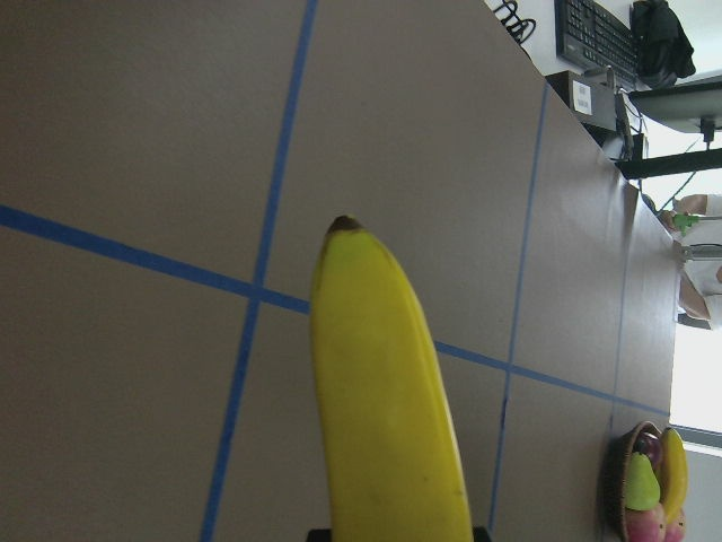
Which lies at a shorter distance from the camera: the point at (346,314) or the point at (593,165)?
Answer:
point at (346,314)
distance camera the point at (305,285)
Use cm.
Answer:
41.6
From the camera, how far is the point at (70,323)? Use cm.
Answer:
29.3
From the camera, how far is the point at (543,465)? Use cm.
Answer:
73.0
